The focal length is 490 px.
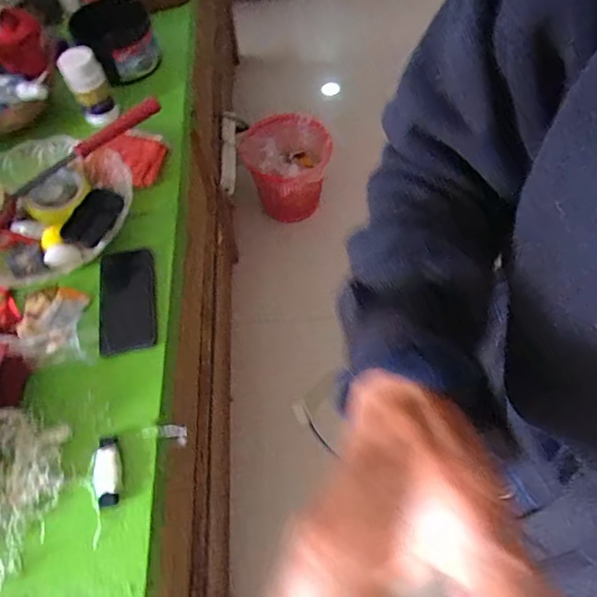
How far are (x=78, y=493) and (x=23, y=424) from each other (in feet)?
0.36

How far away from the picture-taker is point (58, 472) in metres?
0.58

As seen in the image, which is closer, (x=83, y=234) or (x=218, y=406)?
(x=83, y=234)

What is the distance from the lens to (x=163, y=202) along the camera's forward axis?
78.8 centimetres

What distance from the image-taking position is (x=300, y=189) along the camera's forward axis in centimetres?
147.6

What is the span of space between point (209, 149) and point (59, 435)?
741mm

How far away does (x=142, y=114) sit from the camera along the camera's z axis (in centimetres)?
82.1

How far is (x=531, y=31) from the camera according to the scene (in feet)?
0.76

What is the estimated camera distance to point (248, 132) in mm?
1400

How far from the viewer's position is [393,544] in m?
0.14

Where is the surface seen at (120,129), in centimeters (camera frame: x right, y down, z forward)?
(-29.9, -28.5, 81.8)

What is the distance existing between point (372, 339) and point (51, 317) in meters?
0.59

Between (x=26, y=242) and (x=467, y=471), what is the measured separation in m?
0.81

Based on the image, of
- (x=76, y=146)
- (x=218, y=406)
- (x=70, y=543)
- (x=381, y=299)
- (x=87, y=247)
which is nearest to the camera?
(x=381, y=299)

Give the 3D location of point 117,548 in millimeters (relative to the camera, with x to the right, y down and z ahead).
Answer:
(-205, 283, 550)

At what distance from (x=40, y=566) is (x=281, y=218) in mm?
1216

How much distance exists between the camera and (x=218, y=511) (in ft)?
3.22

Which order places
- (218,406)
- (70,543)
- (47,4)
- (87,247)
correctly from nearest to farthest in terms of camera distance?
(70,543), (87,247), (218,406), (47,4)

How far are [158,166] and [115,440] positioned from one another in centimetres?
45.6

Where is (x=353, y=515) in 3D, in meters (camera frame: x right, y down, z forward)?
(0.017, 0.067, 0.151)

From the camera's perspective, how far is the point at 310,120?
1530 millimetres

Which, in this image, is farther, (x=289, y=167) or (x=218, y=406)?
(x=289, y=167)

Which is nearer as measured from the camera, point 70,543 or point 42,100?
point 70,543
